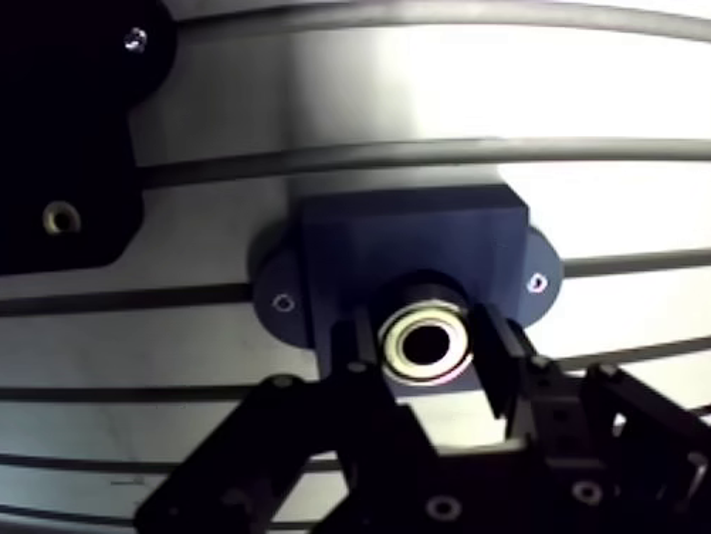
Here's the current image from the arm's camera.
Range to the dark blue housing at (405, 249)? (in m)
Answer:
0.176 m
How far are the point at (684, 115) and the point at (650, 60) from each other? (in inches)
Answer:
1.1 in
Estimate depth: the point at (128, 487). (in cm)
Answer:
26.0 cm
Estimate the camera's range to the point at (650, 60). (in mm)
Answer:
173 mm
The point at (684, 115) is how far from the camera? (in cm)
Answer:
18.3 cm
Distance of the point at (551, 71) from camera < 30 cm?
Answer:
yes
